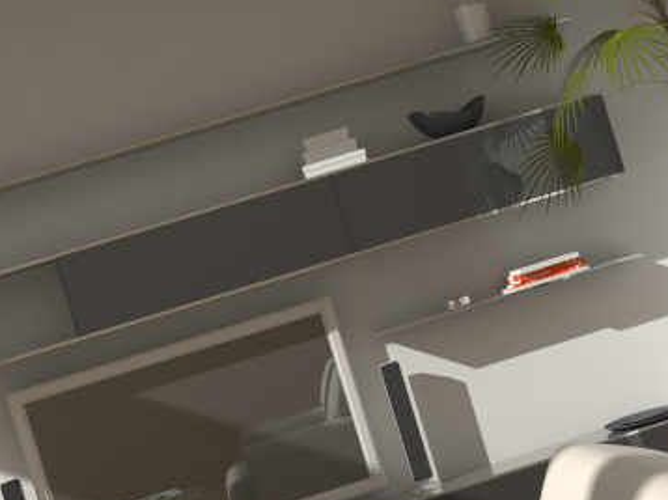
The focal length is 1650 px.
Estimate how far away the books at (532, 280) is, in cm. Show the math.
Edge pixels: (503, 289), (586, 266)
Real span ≈ 31.6 cm
Span in the image = √((586 - 503)² + (289 - 266)²) = 86 px
Distance from the camera = focal length · real span / span in the image = 1650 · 31.6 / 86 = 606.3 cm
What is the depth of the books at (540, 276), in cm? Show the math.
Edge pixels: (507, 282), (584, 262)
Real span ≈ 29.4 cm
Span in the image = √((584 - 507)² + (282 - 262)²) = 80 px
Distance from the camera = focal length · real span / span in the image = 1650 · 29.4 / 80 = 606.4 cm
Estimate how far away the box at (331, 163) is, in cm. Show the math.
Edge pixels: (302, 172), (366, 153)
Real span ≈ 24.3 cm
Span in the image = √((366 - 302)² + (172 - 153)²) = 67 px
Distance from the camera = focal length · real span / span in the image = 1650 · 24.3 / 67 = 598.4 cm
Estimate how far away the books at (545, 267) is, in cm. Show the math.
Edge pixels: (507, 280), (582, 259)
Real span ≈ 28.6 cm
Span in the image = √((582 - 507)² + (280 - 259)²) = 78 px
Distance from the camera = focal length · real span / span in the image = 1650 · 28.6 / 78 = 605.0 cm
